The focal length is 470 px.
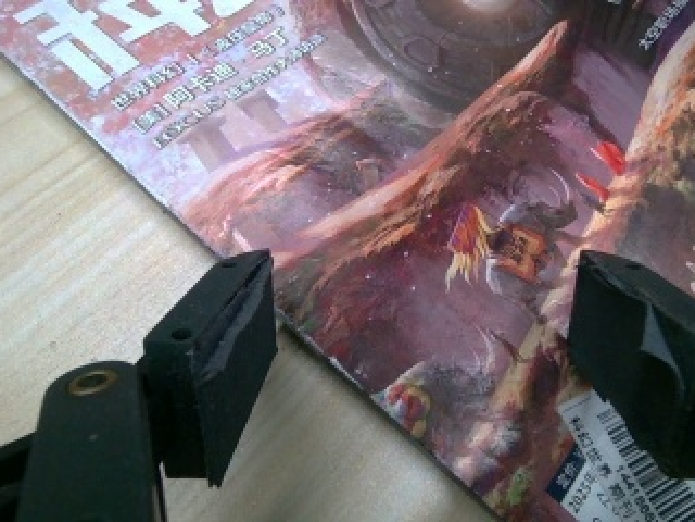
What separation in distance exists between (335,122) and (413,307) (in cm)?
5.6

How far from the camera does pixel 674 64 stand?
0.456 feet

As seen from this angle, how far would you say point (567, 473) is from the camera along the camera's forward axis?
8.8 cm

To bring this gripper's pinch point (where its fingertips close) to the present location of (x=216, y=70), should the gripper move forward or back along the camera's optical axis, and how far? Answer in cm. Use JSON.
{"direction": "forward", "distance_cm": 2.2}

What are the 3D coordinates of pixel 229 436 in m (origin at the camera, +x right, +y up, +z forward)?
(-0.018, -0.026, 0.073)

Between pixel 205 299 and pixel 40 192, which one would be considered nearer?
pixel 205 299

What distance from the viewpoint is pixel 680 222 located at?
0.374 ft

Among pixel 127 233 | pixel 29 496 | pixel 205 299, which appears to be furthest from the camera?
pixel 127 233

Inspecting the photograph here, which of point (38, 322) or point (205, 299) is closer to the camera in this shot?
point (205, 299)

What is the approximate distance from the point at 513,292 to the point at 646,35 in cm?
10.6

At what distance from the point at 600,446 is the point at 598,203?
0.197ft

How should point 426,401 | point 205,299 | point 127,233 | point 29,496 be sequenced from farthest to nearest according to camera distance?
1. point 127,233
2. point 426,401
3. point 205,299
4. point 29,496

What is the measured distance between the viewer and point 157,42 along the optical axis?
14.0 cm

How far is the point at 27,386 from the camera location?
0.332 feet

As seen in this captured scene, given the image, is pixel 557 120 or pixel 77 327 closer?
pixel 77 327

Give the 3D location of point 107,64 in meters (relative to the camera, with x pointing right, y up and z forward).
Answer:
(-0.066, 0.055, 0.136)

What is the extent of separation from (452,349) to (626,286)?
0.123 feet

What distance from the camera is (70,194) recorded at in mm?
124

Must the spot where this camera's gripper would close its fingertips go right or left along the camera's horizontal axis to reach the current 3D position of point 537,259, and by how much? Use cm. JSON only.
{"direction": "right", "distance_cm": 2.7}

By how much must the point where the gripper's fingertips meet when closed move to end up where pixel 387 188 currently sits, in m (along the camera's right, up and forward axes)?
(-0.008, 0.026, 0.006)

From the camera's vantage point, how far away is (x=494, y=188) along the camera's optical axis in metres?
0.12

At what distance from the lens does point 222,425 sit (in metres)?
0.07

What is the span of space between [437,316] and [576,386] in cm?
3.2

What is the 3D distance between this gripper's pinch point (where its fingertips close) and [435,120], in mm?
49

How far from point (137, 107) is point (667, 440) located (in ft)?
0.45

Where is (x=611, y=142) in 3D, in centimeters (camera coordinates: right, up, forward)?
(7.4, 3.3, 12.6)

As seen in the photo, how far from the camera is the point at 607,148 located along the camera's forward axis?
125 millimetres
